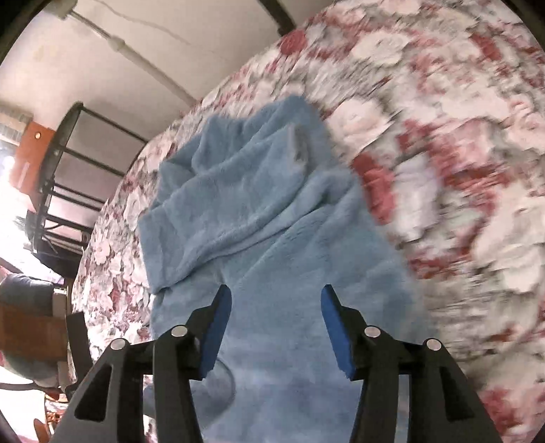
Is the spot at pixel (357, 314) at a shallower depth than the spot at pixel (343, 295)?
Answer: Yes.
If you stretched a string from the spot at pixel (305, 254) straight to the spot at pixel (159, 139), how long would it be?
Answer: 18.0 inches.
Distance from camera to the spot at pixel (159, 139) minus distance to the spot at pixel (339, 326): what is it?
Answer: 14.1 inches.
What's the camera's distance to the spot at pixel (234, 151)?
Answer: 10.7 inches.
The spot at pixel (339, 326) to the spot at pixel (247, 294), how far?
Answer: 4.9 inches.
How far into the scene is the spot at pixel (247, 294), counting from the camera?
Answer: 7.6 inches.
how far is it the spot at pixel (234, 151) to the spot at pixel (343, 295)
Answer: 8.6 inches.
How far from the camera would you say the spot at pixel (305, 254) is?
Answer: 6.7 inches.
